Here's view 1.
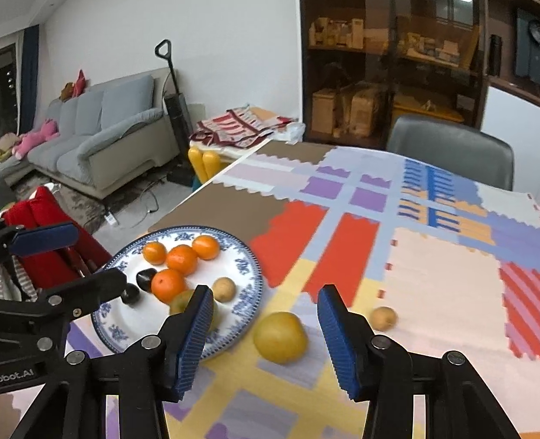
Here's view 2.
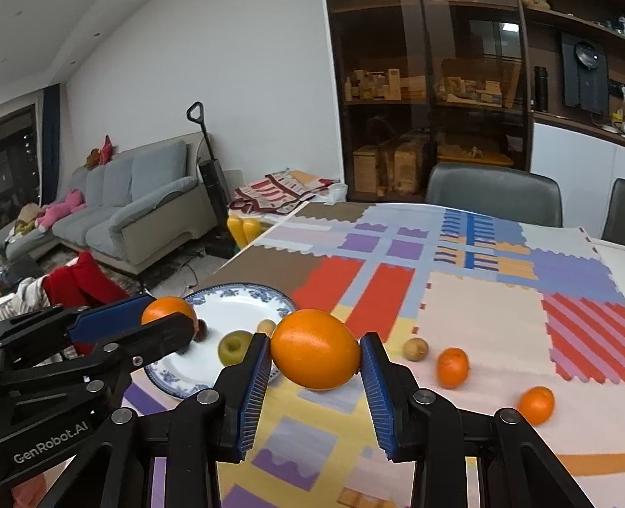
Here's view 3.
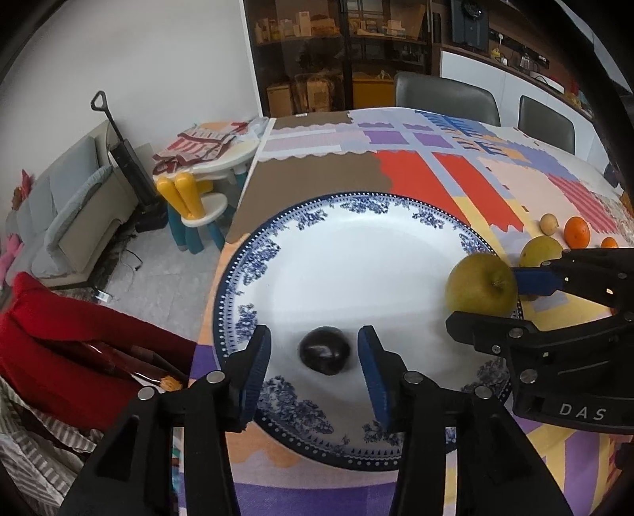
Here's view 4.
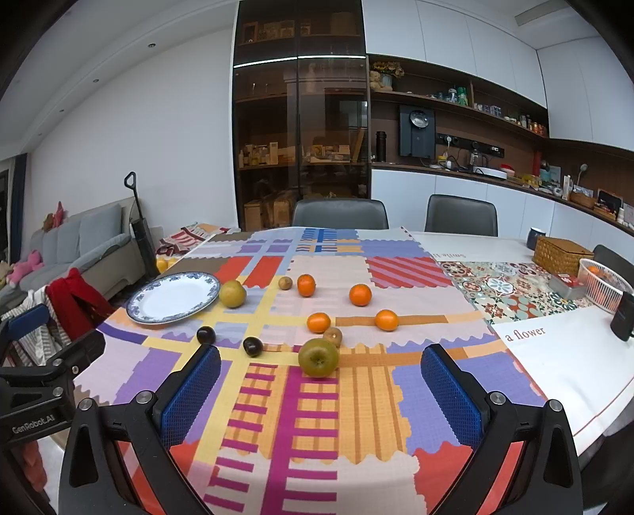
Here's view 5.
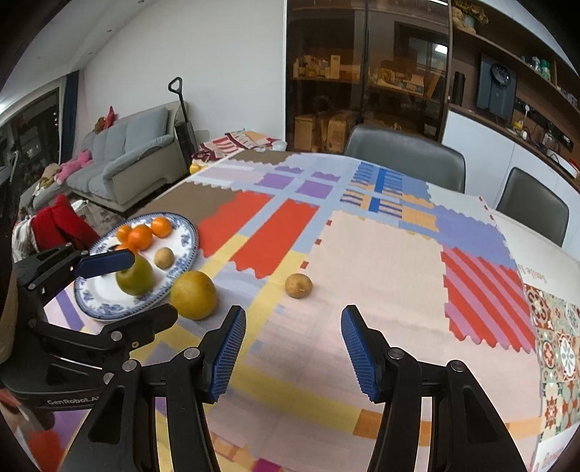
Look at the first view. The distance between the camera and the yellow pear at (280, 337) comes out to 20.9 cm.
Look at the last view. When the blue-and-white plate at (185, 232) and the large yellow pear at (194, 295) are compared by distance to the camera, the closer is the large yellow pear.
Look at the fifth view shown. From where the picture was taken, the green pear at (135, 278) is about 19.6 cm away.
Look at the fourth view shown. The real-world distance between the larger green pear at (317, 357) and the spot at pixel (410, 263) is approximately 42.3 cm.
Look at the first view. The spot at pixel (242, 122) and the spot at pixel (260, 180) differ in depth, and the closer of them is the spot at pixel (260, 180).
